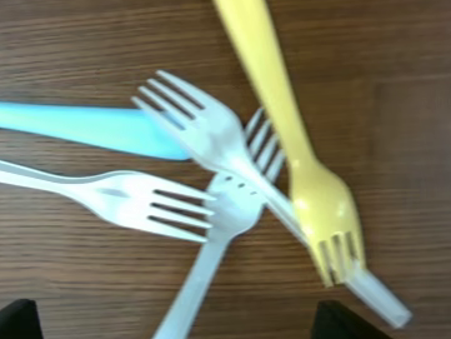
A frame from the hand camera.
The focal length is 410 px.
side offset from the gripper to the white fork seen at <123, 194>:
2.6 cm left
remaining fingertip advance to the white fork seen at <123, 194>:
9.7 cm
